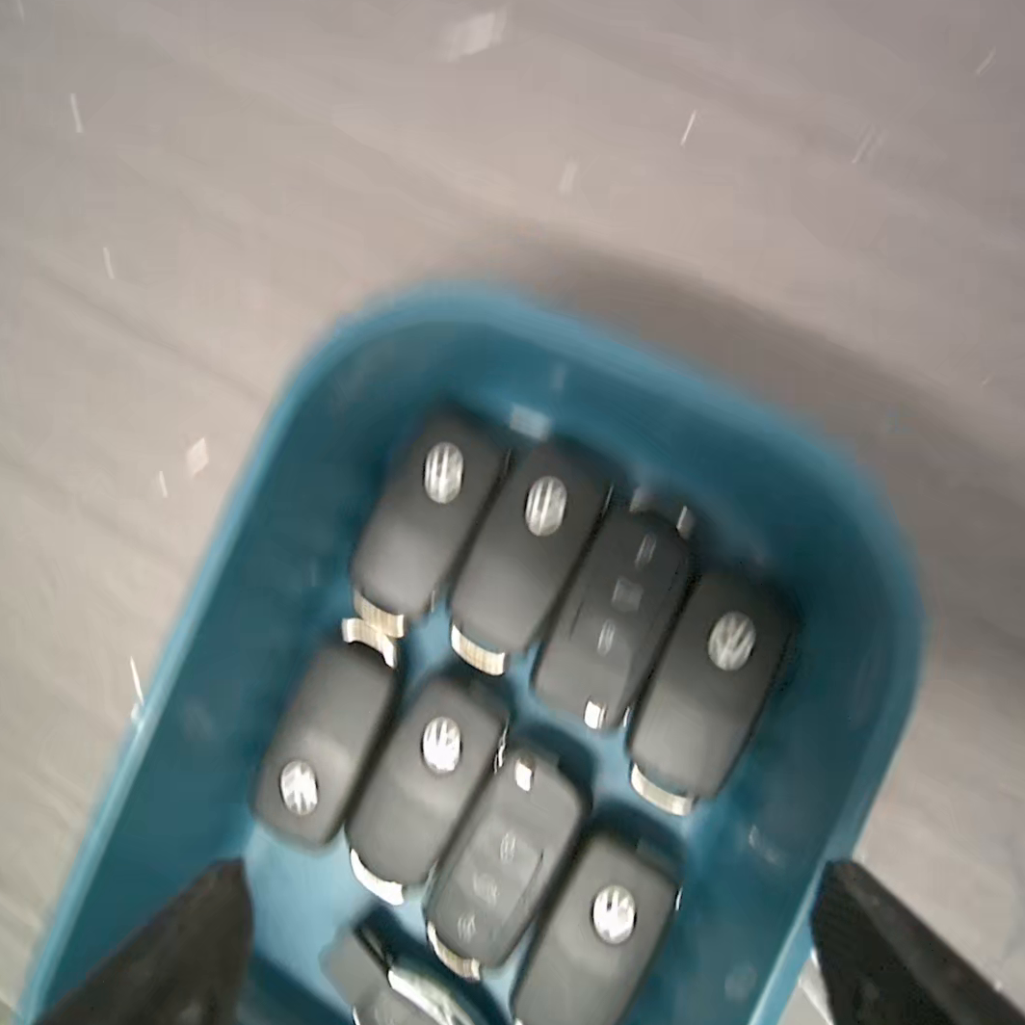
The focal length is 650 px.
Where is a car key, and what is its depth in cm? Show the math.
Pixel: (614, 905)
Opposite edges: (540, 931), (641, 982)
Size in pixels = √((641 - 540)² + (982 - 931)²) = 113 px
Actual size ≈ 3.3 cm
Distance from the camera = focal length · actual size / size in pixels = 650 · 3.3 / 113 = 19.0 cm
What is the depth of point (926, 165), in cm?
20.8
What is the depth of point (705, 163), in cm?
21.8
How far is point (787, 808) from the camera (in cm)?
16.6
